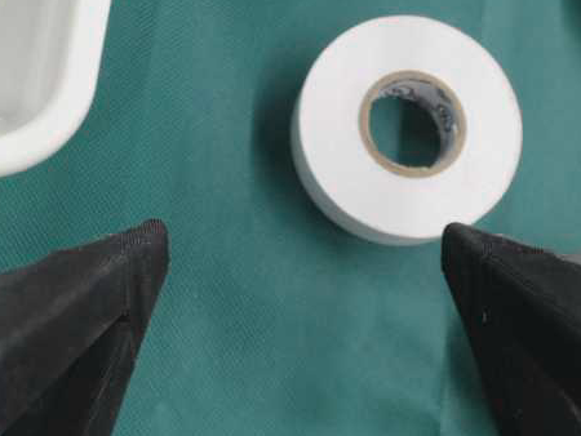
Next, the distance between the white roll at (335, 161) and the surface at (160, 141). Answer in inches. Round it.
2 in
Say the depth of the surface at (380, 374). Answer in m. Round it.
0.27 m
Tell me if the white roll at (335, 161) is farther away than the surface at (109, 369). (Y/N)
Y
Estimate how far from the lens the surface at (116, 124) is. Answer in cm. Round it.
27 cm
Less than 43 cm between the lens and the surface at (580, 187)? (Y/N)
Y
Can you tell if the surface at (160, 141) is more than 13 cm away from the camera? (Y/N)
Y
